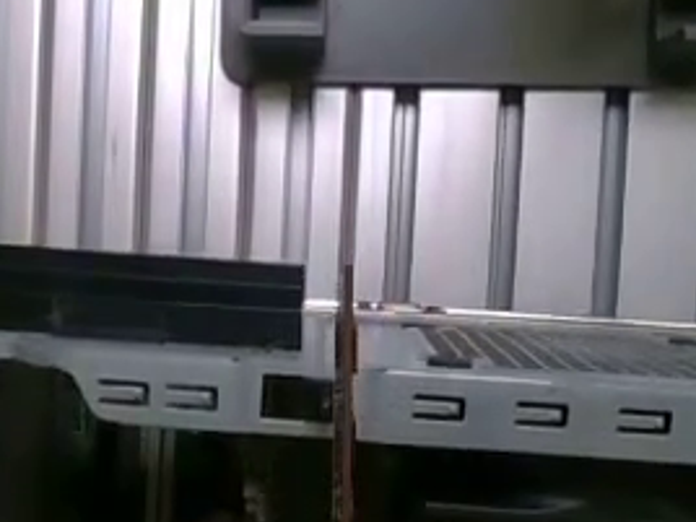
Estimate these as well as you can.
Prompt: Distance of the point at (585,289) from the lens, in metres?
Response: 0.397m.

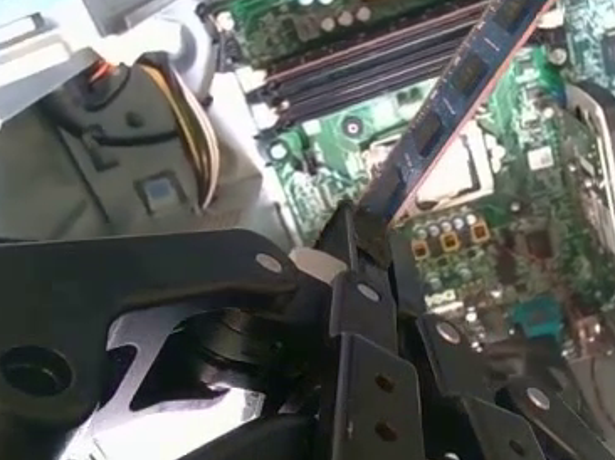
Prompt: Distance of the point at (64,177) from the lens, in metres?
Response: 0.375m.

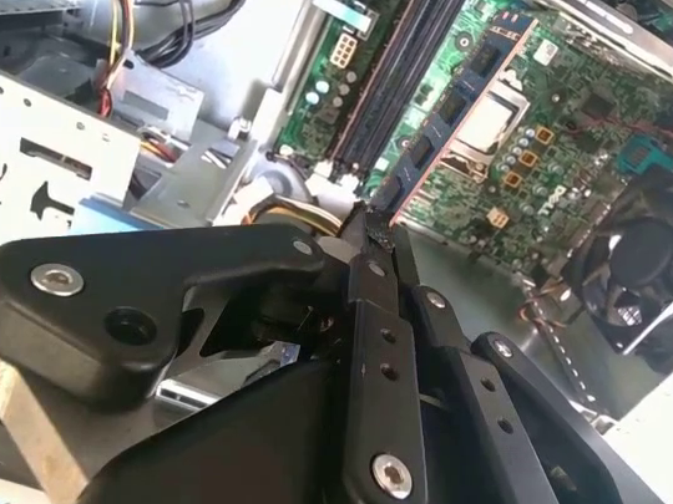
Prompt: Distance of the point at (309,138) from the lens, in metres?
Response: 0.350m.

